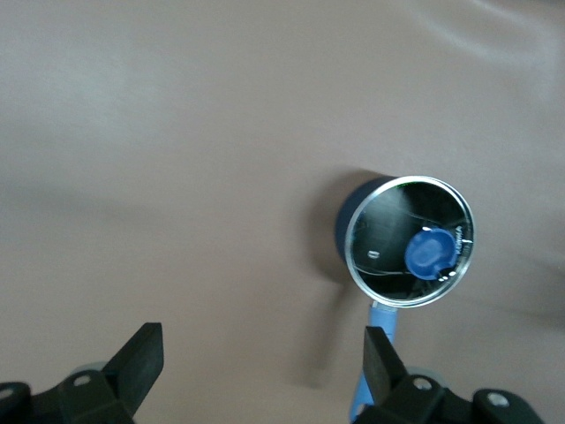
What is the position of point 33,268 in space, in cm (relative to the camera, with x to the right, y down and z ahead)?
(-34.8, 7.4, 47.0)

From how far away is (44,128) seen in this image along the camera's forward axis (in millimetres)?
441

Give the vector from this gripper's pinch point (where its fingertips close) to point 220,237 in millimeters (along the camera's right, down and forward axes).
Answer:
(-83, -32, 327)

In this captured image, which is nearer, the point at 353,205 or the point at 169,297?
the point at 353,205

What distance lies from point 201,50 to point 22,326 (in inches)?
18.03

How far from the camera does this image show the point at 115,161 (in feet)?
1.500

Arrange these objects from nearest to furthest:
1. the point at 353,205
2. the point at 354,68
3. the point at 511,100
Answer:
the point at 353,205
the point at 354,68
the point at 511,100

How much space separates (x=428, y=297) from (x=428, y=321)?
13.0 cm

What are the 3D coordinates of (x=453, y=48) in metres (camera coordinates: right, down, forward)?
(0.238, -0.238, 0.481)

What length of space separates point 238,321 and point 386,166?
1.046 ft

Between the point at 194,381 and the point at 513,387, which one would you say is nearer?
the point at 194,381

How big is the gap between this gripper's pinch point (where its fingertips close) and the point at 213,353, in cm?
39.8

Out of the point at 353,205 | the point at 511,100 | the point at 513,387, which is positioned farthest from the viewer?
the point at 513,387

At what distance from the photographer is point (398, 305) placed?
1.476 ft

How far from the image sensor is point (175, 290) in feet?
1.630

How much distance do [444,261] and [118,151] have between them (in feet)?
1.420

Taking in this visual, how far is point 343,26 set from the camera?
460mm

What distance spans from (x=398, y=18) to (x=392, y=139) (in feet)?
0.530

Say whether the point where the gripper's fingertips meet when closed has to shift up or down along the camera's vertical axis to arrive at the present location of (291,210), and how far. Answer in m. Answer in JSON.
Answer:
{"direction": "up", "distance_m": 0.070}

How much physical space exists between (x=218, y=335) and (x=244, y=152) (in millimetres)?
275

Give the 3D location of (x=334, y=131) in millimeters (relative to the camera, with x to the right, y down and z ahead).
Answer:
(69, -119, 483)

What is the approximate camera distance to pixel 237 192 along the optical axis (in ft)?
1.584

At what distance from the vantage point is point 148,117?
453 millimetres

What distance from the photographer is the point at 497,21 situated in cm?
48.1

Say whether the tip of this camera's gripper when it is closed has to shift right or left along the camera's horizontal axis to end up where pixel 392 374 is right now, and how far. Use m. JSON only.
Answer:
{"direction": "right", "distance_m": 0.046}

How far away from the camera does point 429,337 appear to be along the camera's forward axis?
21.94 inches

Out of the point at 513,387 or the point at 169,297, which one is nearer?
the point at 169,297
